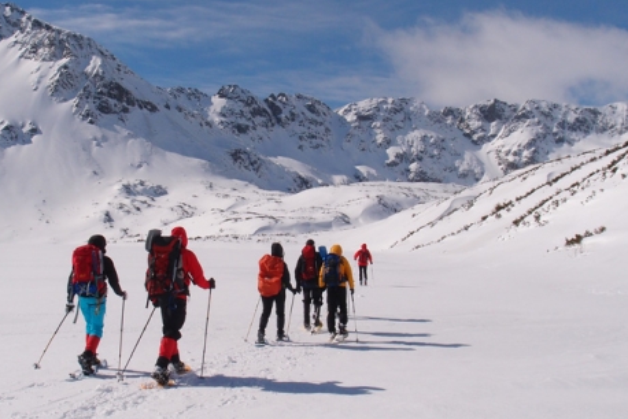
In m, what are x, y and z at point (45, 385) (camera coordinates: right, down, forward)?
(-3.55, 2.34, 7.09)

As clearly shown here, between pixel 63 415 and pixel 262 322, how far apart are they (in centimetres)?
498

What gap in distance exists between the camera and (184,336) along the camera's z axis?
1119 cm

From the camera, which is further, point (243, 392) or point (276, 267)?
point (276, 267)

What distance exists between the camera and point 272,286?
11038 mm

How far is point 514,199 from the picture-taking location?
50.3 meters

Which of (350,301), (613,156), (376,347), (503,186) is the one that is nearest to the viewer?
(376,347)

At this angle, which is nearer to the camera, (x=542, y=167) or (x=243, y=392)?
(x=243, y=392)

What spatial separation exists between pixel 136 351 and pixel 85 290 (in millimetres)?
2085

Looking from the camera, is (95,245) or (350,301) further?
(350,301)

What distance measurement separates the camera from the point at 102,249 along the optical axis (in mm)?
8671

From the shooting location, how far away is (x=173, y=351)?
7.60 metres

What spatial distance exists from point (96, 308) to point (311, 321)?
7.11 meters

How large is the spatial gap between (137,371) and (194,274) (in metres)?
1.75

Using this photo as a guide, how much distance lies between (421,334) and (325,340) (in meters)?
2.15

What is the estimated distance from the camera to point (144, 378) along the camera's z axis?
7707 mm

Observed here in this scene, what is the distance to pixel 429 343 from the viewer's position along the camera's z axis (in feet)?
36.4

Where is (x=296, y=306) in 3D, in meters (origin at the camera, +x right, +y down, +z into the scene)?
(-0.56, 3.07, 17.51)

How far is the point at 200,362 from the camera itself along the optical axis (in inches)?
350

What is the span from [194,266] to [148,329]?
563cm

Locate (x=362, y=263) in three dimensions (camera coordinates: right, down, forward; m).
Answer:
(2.04, 2.32, 23.69)

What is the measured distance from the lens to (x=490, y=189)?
62493mm

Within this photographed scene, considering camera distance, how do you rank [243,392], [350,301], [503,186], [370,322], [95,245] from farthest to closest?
1. [503,186]
2. [350,301]
3. [370,322]
4. [95,245]
5. [243,392]
